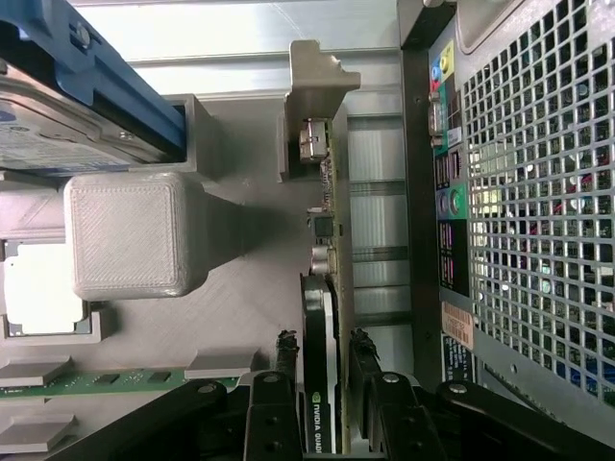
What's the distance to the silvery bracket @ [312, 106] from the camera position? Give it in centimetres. It's about 12.2 cm away.
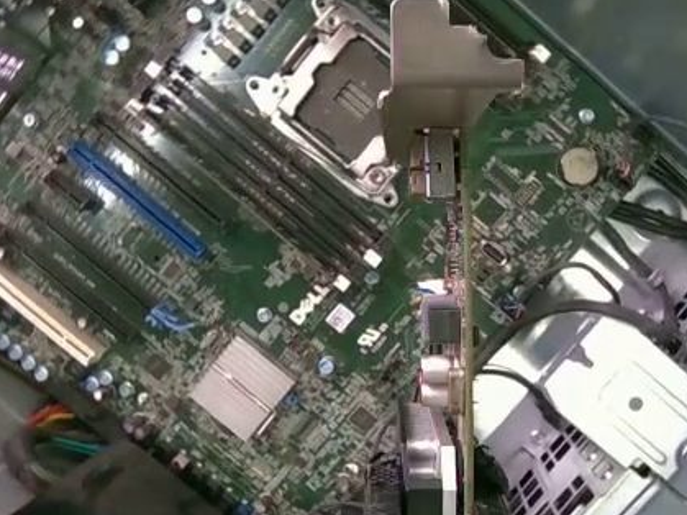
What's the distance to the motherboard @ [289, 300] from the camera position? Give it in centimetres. It's about 35.9 cm away.
